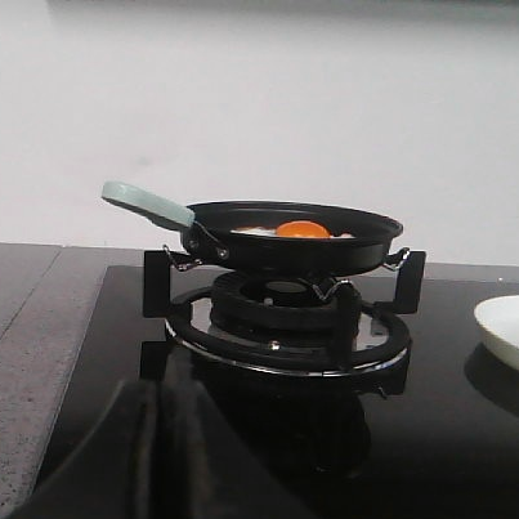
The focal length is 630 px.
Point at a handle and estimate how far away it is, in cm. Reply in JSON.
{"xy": [161, 211], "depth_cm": 37.1}
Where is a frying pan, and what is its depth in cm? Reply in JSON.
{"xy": [285, 258], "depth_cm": 39.3}
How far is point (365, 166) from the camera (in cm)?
71.8
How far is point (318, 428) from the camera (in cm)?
34.2
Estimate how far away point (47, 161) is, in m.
0.716
